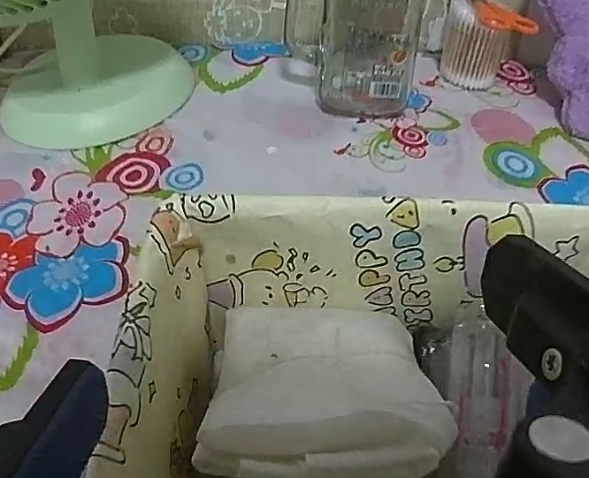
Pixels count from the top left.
**Question:** Give the depth of the spot at (x=280, y=445) relative to the camera.
**Answer:** 14.5 centimetres

**Question:** From the camera, how far is the spot at (x=535, y=153)?
**Answer:** 39.7 centimetres

**Question:** So which is further, the spot at (x=125, y=165) or the spot at (x=34, y=356)?
**Answer:** the spot at (x=125, y=165)

**Question:** Please give distance of the spot at (x=280, y=445) from the spot at (x=34, y=356).
**Answer:** 17.0 centimetres

**Question:** i need the depth for the spot at (x=102, y=146)
**Answer:** 38.9 centimetres

